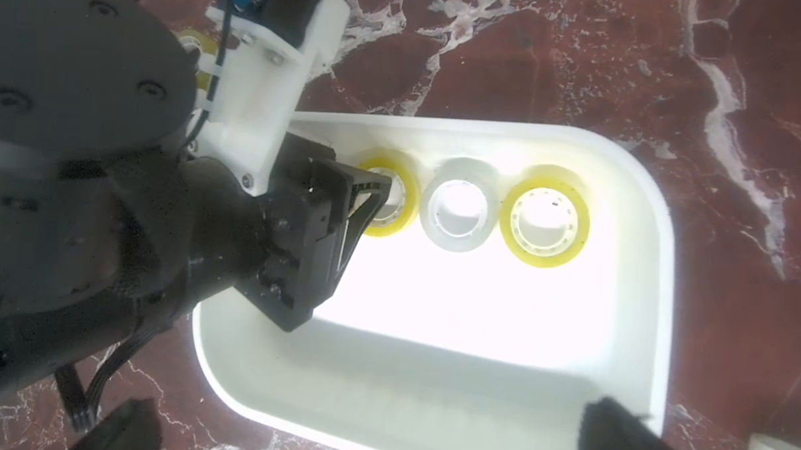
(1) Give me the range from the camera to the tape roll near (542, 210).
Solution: 0.262 metres
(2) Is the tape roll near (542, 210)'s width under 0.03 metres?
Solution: No
